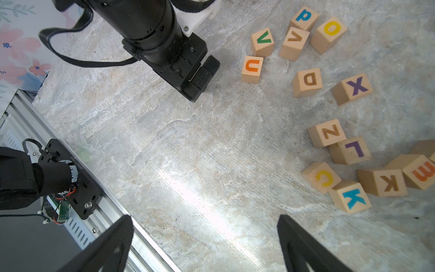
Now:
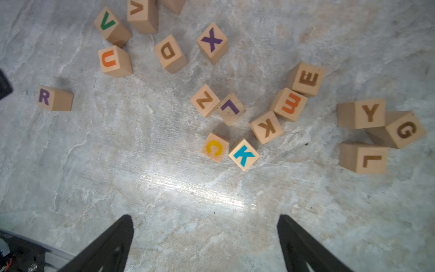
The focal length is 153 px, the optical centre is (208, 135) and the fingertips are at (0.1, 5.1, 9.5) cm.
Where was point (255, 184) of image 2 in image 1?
[343, 232]
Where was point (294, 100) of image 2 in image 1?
[429, 170]
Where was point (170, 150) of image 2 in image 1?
[265, 160]
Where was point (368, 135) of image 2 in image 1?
out of view
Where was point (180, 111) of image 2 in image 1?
[289, 131]
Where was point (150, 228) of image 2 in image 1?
[212, 223]
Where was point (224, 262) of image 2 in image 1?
out of view
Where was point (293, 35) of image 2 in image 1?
[432, 111]
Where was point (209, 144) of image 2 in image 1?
[320, 173]
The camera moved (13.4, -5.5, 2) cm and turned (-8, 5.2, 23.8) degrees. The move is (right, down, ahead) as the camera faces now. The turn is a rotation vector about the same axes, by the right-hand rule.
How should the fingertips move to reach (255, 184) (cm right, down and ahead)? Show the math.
Same point in image 1: (343, 232)
Lens distortion: small
Corrected for the turn = (343, 232) rotated by (8, -5.2, -23.8) degrees = (334, 148)
Parallax in x = 334 - 255 = 79 px
Pixels from centre = 334 - 208 = 126 px
Depth = (focal length · move right - pixels from centre · move ahead) / parallax = (153 · 13.4 - 126 · 2) / 79 = (2050.2 - 252) / 79 = 1798.2 / 79 = 22.8 cm
Right of the camera ≈ 7.2 cm
Down from the camera ≈ 6.9 cm
Offset = (right, down, depth) - fingertips = (7.2, 6.9, 22.8) - (0.1, 5.1, 9.5) = (7.1, 1.8, 13.3) cm
Is that point where the fingertips would close? no
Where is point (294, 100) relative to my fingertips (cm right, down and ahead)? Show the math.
Same point in image 1: (429, 170)
Lens distortion: small
Corrected for the turn = (429, 170) rotated by (8, -5.2, -23.8) degrees = (386, 66)
Parallax in x = 386 - 294 = 92 px
Pixels from centre = 386 - 208 = 178 px
Depth = (focal length · move right - pixels from centre · move ahead) / parallax = (153 · 13.4 - 178 · 2) / 92 = (2050.2 - 356) / 92 = 1694.2 / 92 = 18.4 cm
Right of the camera ≈ 10.5 cm
Down from the camera ≈ -3.9 cm
Offset = (right, down, depth) - fingertips = (10.5, -3.9, 18.4) - (0.1, 5.1, 9.5) = (10.4, -9.0, 8.9) cm
Is that point where the fingertips would close? no
